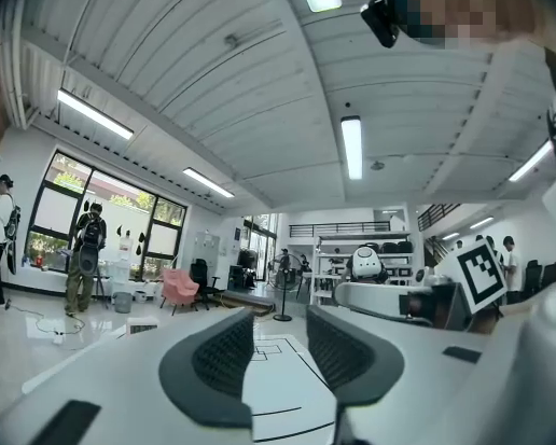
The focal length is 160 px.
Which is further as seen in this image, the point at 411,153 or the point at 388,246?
the point at 388,246

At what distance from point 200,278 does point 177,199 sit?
86.35 inches

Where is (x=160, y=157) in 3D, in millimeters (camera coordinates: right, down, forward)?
(-2309, -1297, 2701)

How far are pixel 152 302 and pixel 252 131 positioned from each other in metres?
3.859

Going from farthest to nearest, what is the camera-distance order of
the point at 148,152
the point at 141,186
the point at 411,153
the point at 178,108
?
the point at 141,186 > the point at 148,152 > the point at 411,153 > the point at 178,108

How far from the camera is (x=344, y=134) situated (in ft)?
5.270

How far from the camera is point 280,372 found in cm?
39.7

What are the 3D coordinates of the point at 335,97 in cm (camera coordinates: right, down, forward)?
(62.8, -139.5, 150.9)

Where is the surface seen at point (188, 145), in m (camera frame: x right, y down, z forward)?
(-1.361, -1.176, 2.187)

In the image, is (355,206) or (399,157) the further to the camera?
(355,206)

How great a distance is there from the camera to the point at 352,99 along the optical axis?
1490mm

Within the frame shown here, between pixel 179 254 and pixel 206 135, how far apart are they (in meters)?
3.201

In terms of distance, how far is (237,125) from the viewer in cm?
201.9

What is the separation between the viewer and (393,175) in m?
2.679

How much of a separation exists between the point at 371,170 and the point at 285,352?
3.115 metres

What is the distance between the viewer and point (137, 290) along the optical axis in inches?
104.95

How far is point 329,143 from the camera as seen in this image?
202.1 centimetres

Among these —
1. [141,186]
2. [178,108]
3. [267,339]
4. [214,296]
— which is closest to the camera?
[267,339]

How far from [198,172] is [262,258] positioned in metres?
4.211

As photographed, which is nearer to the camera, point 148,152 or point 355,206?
point 148,152

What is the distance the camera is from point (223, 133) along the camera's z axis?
7.087 ft

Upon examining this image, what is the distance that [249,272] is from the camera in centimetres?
569.9

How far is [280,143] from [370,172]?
69.07 inches
